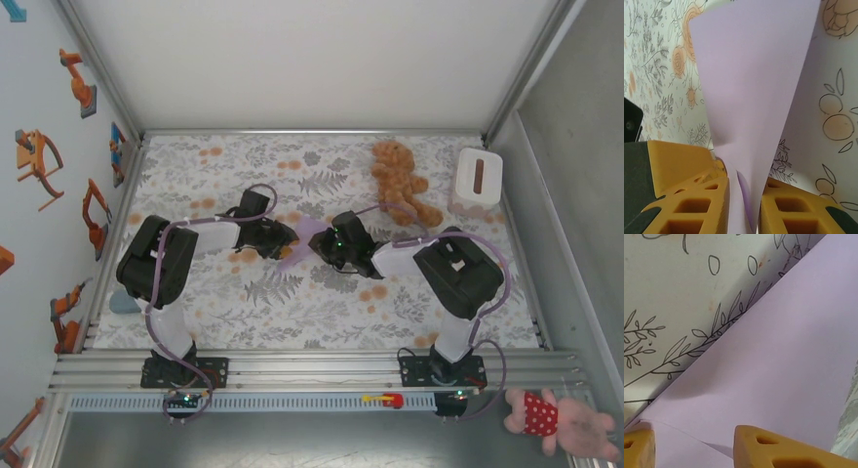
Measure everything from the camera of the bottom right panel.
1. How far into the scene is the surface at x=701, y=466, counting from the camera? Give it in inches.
In this image, the depth of the surface at x=701, y=466 is roughly 4.9in.
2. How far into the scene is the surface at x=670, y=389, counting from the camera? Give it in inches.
In this image, the depth of the surface at x=670, y=389 is roughly 3.4in.
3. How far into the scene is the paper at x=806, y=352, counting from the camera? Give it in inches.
In this image, the depth of the paper at x=806, y=352 is roughly 5.6in.
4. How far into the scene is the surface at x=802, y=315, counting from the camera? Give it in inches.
In this image, the depth of the surface at x=802, y=315 is roughly 4.8in.
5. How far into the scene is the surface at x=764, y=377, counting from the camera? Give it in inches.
In this image, the depth of the surface at x=764, y=377 is roughly 4.9in.
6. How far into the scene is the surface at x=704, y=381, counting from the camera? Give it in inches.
In this image, the depth of the surface at x=704, y=381 is roughly 3.8in.
